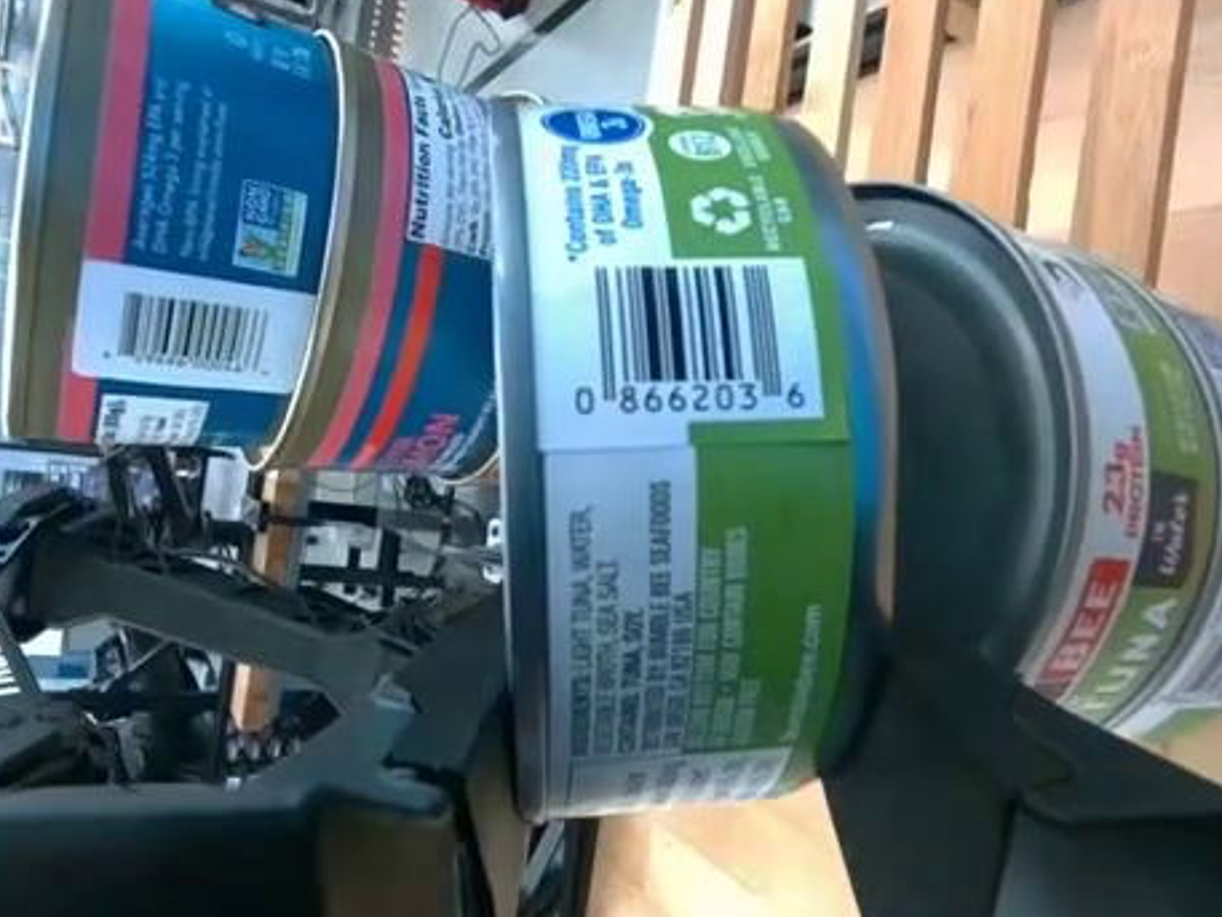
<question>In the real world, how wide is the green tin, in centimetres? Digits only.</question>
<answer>3.4</answer>
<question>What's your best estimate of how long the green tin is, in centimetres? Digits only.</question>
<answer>7.0</answer>
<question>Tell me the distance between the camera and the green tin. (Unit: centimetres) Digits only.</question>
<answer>7.5</answer>
